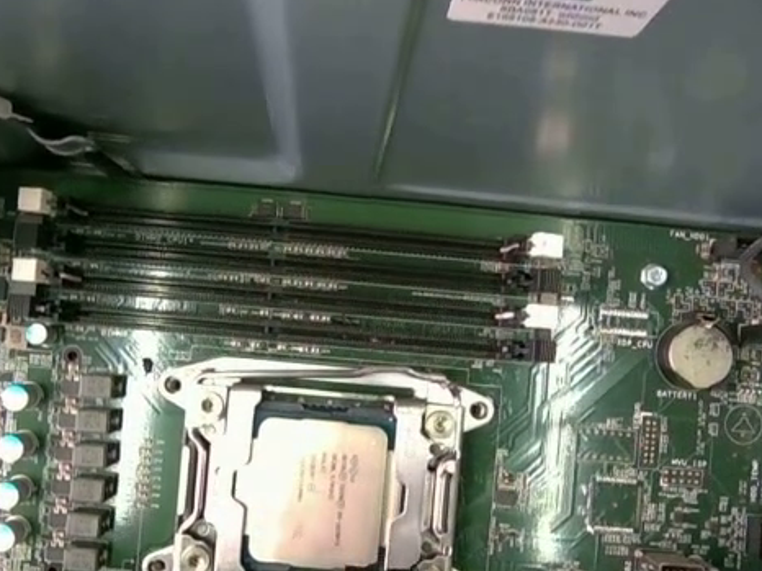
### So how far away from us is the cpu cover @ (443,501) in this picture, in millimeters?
193 millimeters

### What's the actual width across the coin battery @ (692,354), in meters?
0.024 meters

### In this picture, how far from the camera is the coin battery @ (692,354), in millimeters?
197 millimeters

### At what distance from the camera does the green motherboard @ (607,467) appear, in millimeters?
201 millimeters

